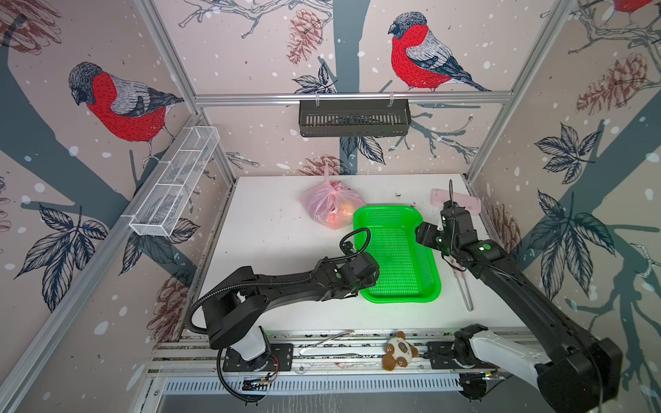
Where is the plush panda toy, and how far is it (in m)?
(399, 351), 0.729 m
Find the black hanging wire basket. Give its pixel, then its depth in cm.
(317, 118), 97.4 cm
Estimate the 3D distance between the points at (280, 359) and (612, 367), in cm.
72.2
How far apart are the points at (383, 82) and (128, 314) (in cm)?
108.4
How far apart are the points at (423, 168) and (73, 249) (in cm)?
127.6
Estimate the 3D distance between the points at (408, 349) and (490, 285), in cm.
34.9
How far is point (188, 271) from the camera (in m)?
0.941
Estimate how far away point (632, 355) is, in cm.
56.9
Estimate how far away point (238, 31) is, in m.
0.826
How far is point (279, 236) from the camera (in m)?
1.033
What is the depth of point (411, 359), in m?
0.727
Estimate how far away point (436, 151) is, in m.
1.197
